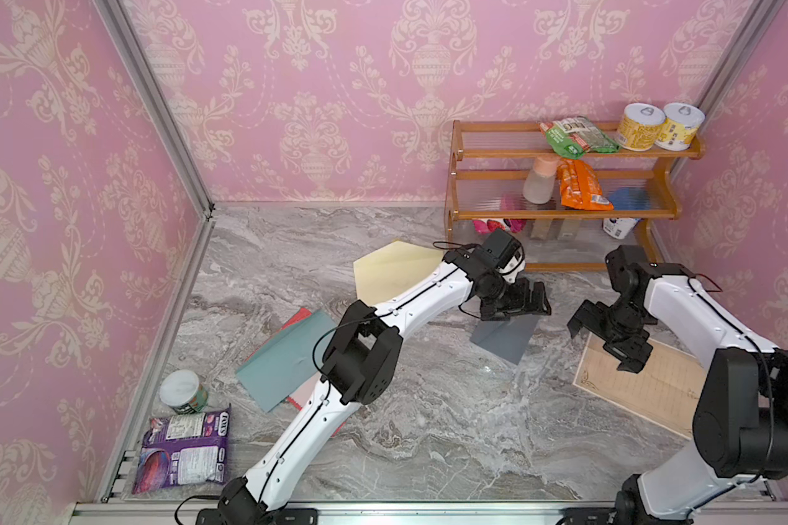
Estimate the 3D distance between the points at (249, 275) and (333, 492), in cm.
52.3
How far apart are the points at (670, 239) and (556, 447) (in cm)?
64.6
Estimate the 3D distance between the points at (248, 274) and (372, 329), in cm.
53.6
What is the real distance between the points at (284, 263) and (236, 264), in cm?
11.4
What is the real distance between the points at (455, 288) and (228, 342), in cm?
53.7
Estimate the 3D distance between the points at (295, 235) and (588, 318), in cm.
71.1
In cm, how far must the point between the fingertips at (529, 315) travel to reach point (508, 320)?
4.8
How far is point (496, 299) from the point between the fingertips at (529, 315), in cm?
13.8
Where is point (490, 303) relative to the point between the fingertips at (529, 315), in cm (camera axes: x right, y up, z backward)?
-10.0, 3.5, 9.0
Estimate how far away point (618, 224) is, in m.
1.09
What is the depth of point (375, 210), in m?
1.22
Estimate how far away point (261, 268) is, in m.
1.10
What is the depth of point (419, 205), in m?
1.26
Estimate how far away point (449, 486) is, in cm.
80.1
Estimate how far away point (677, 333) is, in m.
0.59
